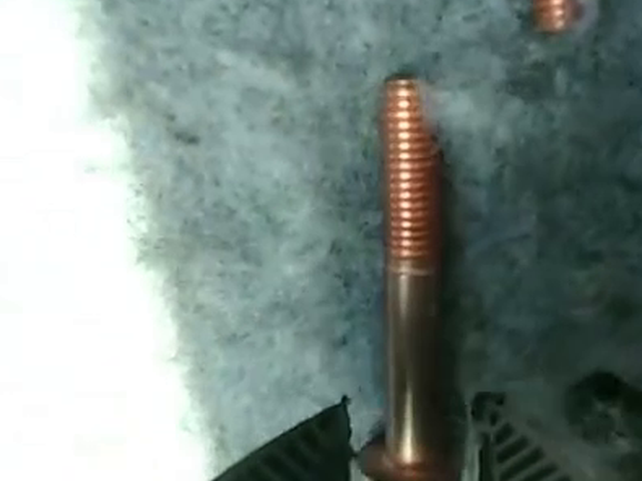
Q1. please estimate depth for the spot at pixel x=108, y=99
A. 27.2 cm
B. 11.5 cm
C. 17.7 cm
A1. B. 11.5 cm

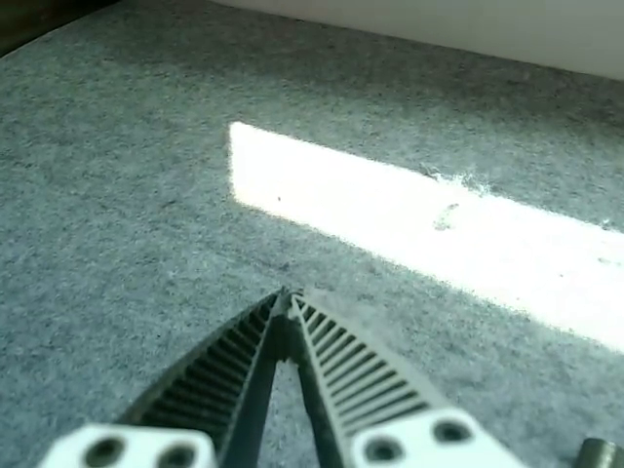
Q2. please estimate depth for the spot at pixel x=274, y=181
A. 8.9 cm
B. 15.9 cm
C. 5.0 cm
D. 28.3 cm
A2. D. 28.3 cm

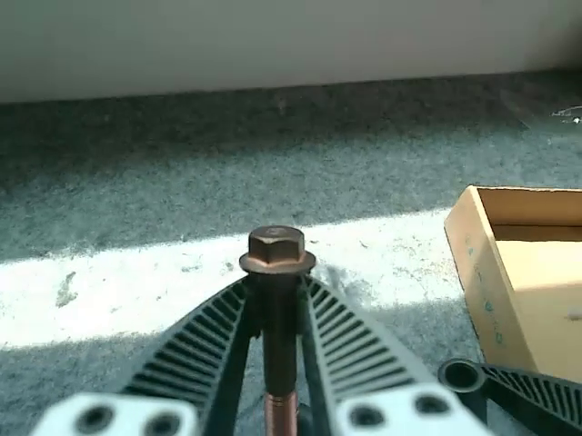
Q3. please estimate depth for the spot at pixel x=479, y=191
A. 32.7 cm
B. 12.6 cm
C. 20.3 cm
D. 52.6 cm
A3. A. 32.7 cm

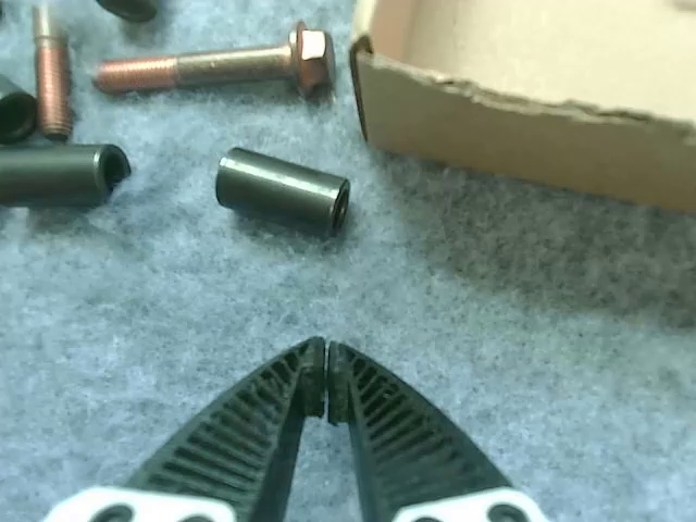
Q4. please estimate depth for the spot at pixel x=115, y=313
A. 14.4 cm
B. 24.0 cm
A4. A. 14.4 cm

